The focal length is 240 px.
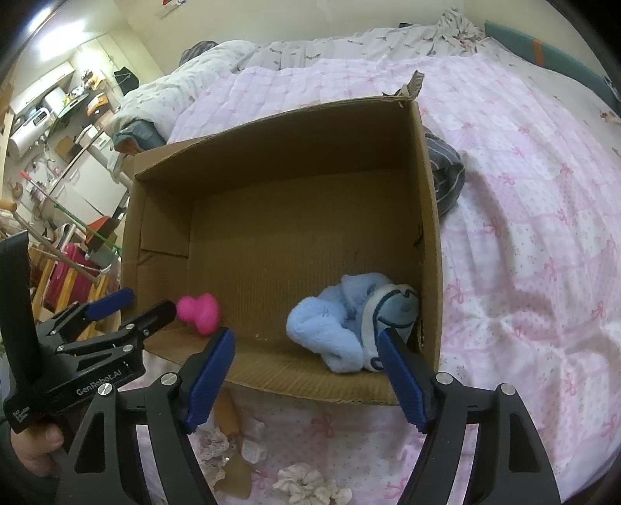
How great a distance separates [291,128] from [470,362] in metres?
0.23

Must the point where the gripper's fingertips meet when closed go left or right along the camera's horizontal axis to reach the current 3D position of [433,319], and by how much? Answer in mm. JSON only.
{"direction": "right", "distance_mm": 66}

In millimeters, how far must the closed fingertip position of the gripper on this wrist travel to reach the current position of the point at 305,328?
29

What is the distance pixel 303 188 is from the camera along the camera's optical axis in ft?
0.80

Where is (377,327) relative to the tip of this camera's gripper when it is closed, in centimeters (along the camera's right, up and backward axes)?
(4.4, -0.2, -2.2)

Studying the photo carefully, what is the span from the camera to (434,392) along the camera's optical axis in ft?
0.21

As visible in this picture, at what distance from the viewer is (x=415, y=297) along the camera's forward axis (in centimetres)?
15.6

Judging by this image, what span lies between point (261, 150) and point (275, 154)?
0.01 m

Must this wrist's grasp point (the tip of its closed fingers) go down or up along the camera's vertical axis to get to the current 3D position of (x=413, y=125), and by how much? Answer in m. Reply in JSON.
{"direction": "up", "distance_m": 0.126}

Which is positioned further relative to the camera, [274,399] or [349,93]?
[349,93]

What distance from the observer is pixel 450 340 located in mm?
180

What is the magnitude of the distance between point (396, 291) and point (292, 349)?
0.12m

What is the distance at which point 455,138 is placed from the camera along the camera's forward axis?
0.884ft

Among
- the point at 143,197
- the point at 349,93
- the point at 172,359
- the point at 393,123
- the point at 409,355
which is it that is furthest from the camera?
the point at 349,93

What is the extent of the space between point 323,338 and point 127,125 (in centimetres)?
64.1

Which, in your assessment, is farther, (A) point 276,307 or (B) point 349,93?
(B) point 349,93

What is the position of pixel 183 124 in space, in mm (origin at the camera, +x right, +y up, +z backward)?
(-328, 379, -479)

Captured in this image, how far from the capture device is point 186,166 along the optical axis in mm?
201

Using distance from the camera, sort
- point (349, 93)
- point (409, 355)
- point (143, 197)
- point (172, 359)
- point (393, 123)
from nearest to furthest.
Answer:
point (409, 355) → point (393, 123) → point (172, 359) → point (143, 197) → point (349, 93)

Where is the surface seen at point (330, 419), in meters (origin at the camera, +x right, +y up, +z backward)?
(0.019, -0.128, -0.175)

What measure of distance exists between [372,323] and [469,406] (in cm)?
9.8

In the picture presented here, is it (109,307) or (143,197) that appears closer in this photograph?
(109,307)

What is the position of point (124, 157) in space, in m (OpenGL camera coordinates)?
(-0.730, 0.440, -0.656)

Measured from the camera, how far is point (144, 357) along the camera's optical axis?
0.26m

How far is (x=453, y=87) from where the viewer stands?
0.35 metres

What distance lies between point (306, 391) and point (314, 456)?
9.5 centimetres

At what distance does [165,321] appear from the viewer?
0.16 m
